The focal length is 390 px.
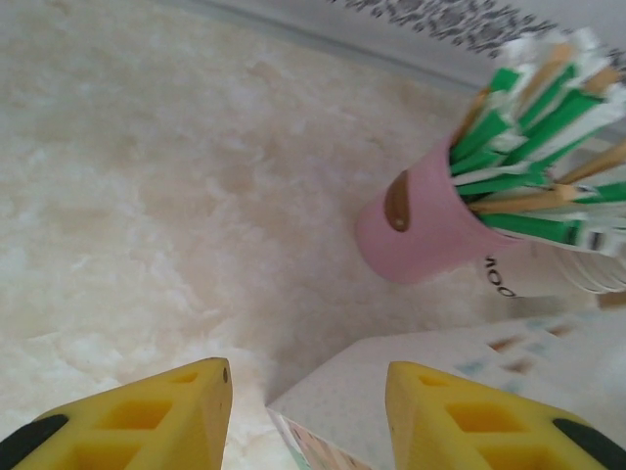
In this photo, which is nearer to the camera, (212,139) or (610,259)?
(610,259)

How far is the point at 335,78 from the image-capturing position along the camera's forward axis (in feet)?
1.558

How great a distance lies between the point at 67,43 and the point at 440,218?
1.301 feet

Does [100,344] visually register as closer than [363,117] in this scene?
Yes

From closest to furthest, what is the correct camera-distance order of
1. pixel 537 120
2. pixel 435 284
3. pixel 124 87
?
pixel 537 120, pixel 124 87, pixel 435 284

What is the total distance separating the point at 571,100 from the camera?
0.234 metres

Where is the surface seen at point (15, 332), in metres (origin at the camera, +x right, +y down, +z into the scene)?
(-0.227, 0.073, 0.296)

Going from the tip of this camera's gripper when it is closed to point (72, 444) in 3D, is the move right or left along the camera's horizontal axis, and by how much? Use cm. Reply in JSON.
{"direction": "left", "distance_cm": 3.6}

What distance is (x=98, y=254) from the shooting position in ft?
1.090

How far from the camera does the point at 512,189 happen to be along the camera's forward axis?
0.235 m

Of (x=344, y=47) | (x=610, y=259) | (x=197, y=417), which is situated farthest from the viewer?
(x=344, y=47)

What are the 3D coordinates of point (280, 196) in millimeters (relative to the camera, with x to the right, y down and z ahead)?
(-27, -44, 403)

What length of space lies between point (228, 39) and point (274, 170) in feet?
0.564

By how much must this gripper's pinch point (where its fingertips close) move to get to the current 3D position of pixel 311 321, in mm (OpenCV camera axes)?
(4, 46, 279)

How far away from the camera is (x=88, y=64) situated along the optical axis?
0.382 m

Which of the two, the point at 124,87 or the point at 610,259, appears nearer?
the point at 610,259

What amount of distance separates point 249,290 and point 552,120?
27.2cm

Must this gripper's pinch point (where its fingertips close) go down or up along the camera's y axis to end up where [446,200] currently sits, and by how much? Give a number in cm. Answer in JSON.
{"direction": "up", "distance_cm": 6.2}

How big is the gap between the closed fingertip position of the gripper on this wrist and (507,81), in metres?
0.209

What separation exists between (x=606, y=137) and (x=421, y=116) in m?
0.386

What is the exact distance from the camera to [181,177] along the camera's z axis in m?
0.376

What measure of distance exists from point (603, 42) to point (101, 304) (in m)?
0.664

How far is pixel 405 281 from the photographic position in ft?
1.333

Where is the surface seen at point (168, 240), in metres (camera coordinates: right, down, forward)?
(-0.127, 0.002, 0.354)

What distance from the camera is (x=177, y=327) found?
33.4 centimetres

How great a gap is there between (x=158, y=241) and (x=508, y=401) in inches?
13.03

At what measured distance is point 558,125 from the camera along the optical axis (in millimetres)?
247
